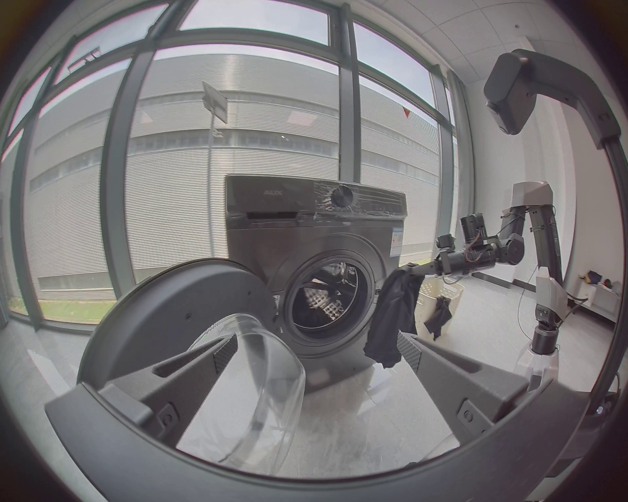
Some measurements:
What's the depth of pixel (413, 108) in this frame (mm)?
1308
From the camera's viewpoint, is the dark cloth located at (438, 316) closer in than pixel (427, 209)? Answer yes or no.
yes
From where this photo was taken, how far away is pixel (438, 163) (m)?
1.634
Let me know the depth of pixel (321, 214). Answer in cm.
43.4
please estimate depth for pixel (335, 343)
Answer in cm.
58.4
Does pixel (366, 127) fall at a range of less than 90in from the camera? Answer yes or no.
yes
